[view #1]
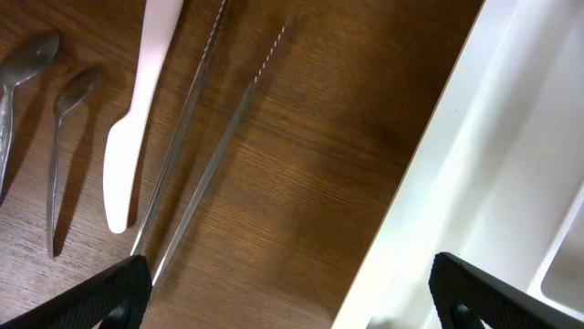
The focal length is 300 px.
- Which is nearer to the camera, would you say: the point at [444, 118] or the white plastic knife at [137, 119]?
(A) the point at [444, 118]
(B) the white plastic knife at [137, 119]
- (A) the point at [444, 118]
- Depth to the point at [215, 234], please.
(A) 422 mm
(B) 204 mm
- (B) 204 mm
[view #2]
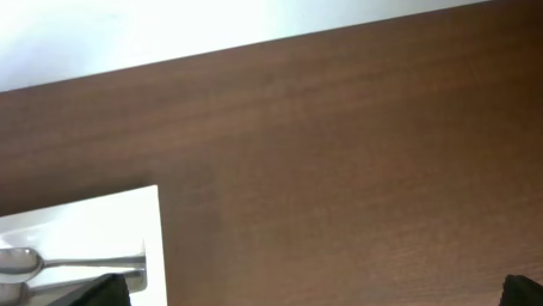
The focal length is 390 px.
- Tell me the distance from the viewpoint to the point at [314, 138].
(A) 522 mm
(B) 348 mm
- (A) 522 mm
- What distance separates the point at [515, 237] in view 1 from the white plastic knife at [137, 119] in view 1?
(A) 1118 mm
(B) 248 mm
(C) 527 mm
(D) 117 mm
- (B) 248 mm
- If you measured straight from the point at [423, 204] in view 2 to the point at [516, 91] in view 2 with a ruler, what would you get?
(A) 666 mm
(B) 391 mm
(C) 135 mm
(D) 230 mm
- (D) 230 mm
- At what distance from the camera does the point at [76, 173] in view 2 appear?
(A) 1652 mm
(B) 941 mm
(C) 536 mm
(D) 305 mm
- (C) 536 mm
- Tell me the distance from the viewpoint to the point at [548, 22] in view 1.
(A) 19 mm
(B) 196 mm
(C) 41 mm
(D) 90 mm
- (B) 196 mm
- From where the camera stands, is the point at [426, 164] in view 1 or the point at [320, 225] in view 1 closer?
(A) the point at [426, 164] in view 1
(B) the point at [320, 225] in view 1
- (A) the point at [426, 164] in view 1
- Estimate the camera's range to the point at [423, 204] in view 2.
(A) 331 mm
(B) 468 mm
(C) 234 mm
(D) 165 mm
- (B) 468 mm
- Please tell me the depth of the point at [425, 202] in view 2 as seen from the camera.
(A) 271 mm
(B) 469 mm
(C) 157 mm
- (B) 469 mm
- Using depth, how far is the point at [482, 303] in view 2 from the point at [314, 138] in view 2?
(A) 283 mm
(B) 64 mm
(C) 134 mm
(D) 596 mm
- (A) 283 mm
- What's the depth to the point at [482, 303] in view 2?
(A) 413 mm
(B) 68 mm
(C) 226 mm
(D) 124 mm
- (A) 413 mm
